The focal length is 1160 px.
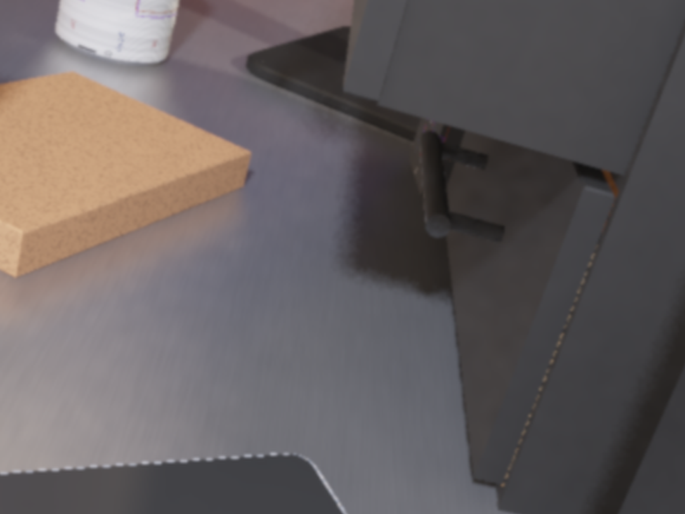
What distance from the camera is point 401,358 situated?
533mm

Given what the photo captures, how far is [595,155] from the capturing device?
39.2cm

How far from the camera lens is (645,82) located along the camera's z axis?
380 millimetres

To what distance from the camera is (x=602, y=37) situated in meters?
0.375
